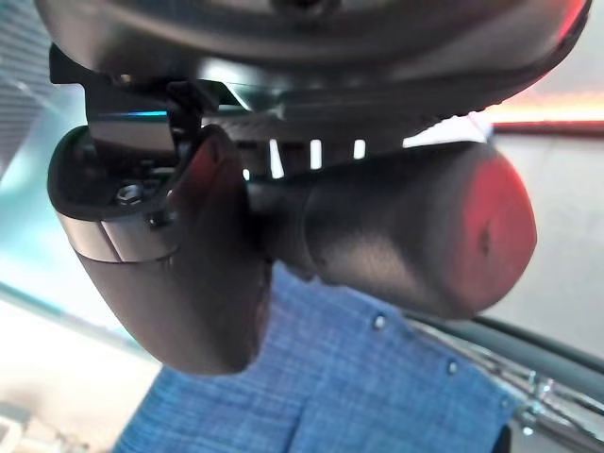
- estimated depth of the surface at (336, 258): 7 cm
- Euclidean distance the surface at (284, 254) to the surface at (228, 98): 4 cm
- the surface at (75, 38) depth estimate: 4 cm
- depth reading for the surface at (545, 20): 5 cm
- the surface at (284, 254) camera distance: 8 cm
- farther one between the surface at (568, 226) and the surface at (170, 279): The surface at (568, 226)
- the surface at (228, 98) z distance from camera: 7 cm
